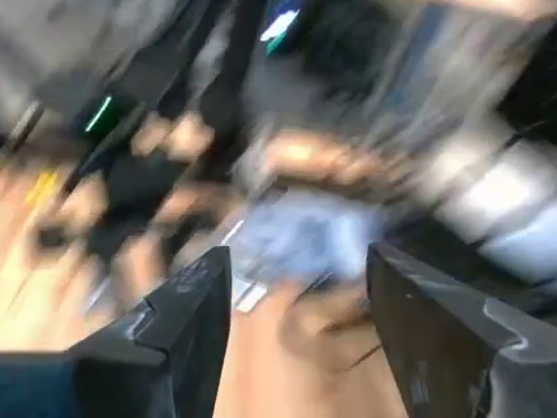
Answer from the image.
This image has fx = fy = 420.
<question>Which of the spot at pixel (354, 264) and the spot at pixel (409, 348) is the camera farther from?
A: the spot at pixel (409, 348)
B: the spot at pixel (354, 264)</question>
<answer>B: the spot at pixel (354, 264)</answer>
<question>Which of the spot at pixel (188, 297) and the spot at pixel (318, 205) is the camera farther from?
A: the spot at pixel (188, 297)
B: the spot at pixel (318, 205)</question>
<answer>B: the spot at pixel (318, 205)</answer>
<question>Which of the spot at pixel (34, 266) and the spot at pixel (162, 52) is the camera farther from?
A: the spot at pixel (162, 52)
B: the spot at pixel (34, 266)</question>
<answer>B: the spot at pixel (34, 266)</answer>
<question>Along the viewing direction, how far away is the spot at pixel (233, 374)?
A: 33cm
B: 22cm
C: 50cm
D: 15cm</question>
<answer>C: 50cm</answer>
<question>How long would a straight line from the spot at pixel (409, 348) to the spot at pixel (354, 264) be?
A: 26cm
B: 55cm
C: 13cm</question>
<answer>B: 55cm</answer>
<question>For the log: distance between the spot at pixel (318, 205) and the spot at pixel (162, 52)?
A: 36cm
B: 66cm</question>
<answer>A: 36cm</answer>
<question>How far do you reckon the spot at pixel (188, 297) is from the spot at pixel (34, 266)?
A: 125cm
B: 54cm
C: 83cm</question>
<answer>B: 54cm</answer>
